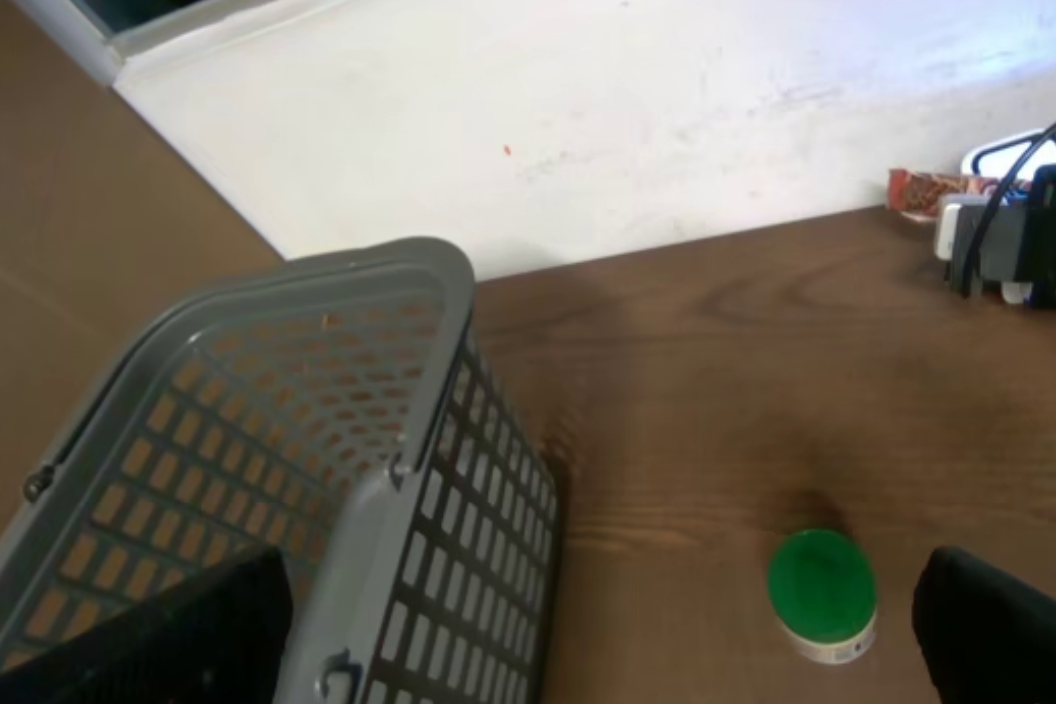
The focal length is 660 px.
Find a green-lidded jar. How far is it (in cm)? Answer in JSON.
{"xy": [820, 572], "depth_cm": 41.6}
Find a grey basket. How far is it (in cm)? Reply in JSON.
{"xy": [296, 426], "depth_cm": 57.9}
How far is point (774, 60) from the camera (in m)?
0.57
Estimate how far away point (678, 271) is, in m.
0.72
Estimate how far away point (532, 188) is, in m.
0.71
